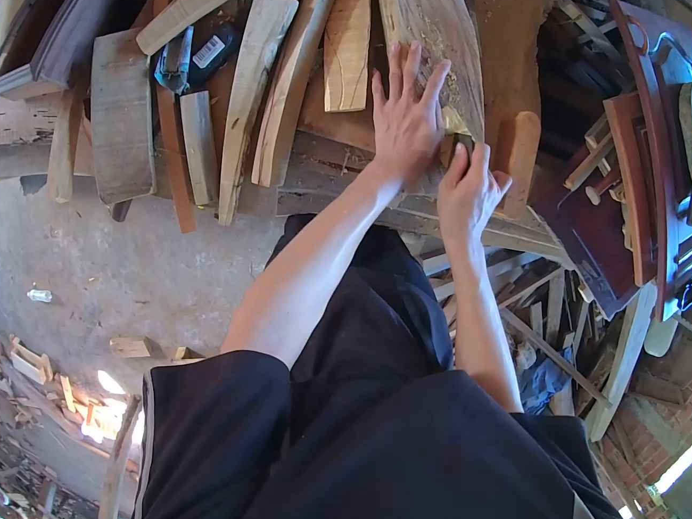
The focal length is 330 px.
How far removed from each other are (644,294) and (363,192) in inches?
53.95

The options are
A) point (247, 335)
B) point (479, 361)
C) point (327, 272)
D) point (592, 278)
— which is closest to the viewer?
point (247, 335)

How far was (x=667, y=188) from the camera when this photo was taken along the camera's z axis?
1.232ft

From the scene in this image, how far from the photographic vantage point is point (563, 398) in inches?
61.27

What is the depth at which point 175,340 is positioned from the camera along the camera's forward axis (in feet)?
5.420

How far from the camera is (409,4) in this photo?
0.352m

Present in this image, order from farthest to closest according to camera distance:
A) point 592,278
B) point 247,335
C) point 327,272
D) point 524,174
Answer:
point 592,278 → point 524,174 → point 327,272 → point 247,335

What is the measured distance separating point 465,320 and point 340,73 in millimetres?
392

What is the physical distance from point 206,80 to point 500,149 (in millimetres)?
495

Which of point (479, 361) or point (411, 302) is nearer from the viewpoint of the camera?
point (479, 361)

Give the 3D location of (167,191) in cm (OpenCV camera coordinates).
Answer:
(-30.4, -11.5, 48.5)

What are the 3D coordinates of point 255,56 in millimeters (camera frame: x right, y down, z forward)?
(-137, -285, 385)

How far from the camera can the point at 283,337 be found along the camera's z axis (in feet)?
1.031

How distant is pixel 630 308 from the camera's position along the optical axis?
40.94 inches

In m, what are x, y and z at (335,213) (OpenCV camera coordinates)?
(-0.013, -0.052, 0.374)

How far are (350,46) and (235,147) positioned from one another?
0.739 ft

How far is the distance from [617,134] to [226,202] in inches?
26.86

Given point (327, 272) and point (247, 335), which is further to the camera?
point (327, 272)

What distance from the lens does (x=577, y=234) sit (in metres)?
0.582

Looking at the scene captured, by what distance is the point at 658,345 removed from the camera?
1416 millimetres

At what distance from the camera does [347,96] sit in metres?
0.425

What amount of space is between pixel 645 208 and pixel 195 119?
804 mm

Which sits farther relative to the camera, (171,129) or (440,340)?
(440,340)
